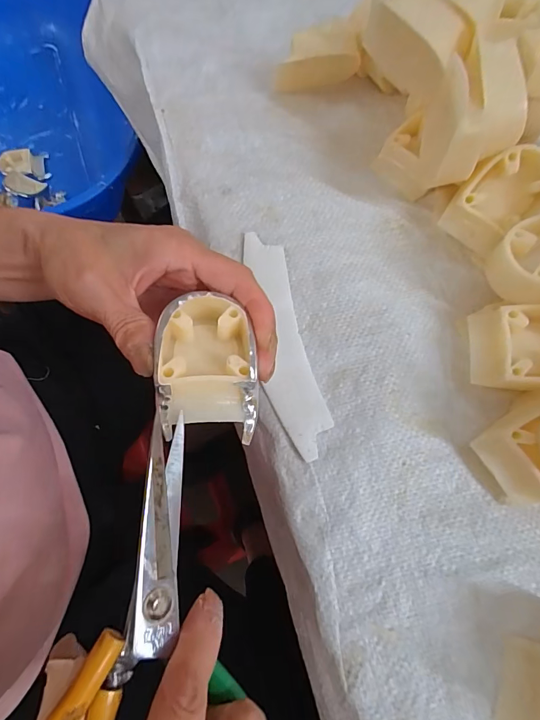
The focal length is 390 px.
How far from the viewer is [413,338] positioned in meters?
0.270

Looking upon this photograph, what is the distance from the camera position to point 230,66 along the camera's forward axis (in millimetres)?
330

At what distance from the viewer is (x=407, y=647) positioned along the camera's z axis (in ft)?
0.705

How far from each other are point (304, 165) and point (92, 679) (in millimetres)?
325

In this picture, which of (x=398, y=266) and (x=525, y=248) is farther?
(x=398, y=266)

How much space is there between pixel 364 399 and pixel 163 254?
5.90 inches

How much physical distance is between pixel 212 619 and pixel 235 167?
289 mm

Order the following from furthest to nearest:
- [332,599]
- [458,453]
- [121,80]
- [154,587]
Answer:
[121,80], [458,453], [332,599], [154,587]

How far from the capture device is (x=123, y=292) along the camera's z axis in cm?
18.6

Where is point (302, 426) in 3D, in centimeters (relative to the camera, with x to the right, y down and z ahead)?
(1.9, 4.1, 24.2)

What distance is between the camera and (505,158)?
25.1cm

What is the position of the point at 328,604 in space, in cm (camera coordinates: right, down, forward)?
(3.2, 13.8, 22.0)

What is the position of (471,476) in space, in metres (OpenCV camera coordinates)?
(0.121, 0.071, 0.244)

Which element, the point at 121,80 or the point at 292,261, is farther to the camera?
the point at 121,80

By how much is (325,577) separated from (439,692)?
0.079 metres

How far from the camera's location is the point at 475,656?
21.5cm

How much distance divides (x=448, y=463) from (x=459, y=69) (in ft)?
0.732

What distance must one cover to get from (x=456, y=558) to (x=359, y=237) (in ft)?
0.705

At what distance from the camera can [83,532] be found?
0.915 ft

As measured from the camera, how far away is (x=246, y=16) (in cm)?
34.1

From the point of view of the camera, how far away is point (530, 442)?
219mm

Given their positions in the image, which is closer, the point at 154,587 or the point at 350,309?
the point at 154,587

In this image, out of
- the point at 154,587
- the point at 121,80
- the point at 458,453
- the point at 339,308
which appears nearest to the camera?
the point at 154,587
